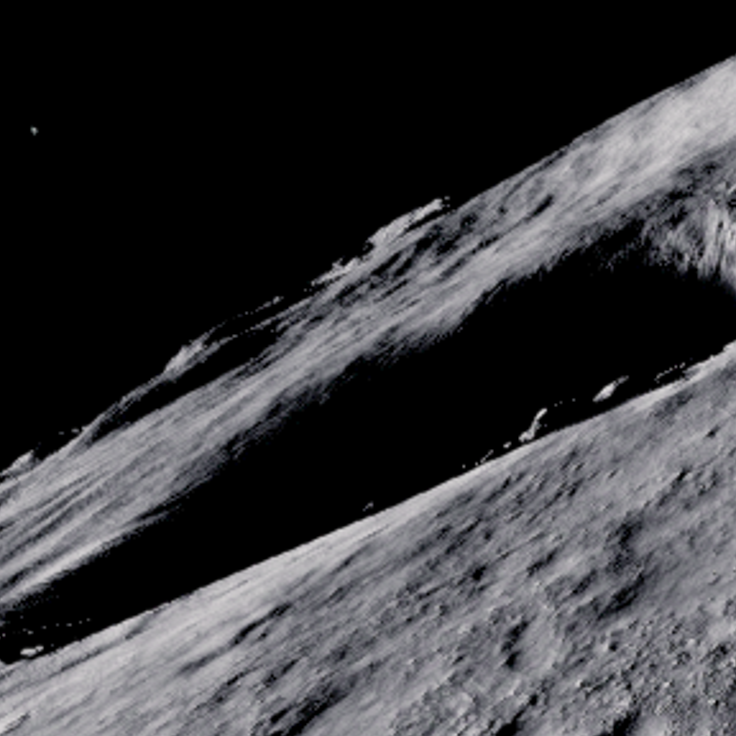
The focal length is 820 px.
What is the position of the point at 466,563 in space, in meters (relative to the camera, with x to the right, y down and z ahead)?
(1.42, 2.99, 12.10)

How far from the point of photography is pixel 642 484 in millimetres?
11839

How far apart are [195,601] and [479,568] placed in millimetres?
9331

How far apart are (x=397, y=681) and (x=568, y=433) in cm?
914

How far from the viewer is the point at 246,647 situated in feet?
43.1

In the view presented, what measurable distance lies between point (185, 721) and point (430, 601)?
4.03m

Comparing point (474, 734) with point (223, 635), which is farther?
point (223, 635)

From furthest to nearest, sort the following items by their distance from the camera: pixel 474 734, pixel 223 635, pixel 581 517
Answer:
pixel 223 635 → pixel 581 517 → pixel 474 734

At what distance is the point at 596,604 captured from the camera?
9094mm

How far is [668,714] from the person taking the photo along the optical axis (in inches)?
267

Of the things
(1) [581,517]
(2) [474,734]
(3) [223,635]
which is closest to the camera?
(2) [474,734]

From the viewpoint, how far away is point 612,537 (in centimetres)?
1059

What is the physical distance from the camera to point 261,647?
12.8m

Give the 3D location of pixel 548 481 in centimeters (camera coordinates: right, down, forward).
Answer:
(296, 201, 1391)

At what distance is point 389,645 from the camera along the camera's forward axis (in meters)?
10.6

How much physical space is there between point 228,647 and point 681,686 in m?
8.54

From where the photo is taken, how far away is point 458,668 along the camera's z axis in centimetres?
912

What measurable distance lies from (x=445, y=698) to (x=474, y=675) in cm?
42

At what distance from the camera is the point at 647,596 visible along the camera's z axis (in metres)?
8.75

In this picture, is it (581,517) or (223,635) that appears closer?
(581,517)

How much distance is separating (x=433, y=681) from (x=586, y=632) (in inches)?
71.3

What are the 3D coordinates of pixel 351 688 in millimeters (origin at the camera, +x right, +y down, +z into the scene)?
(-232, 4070, 9874)
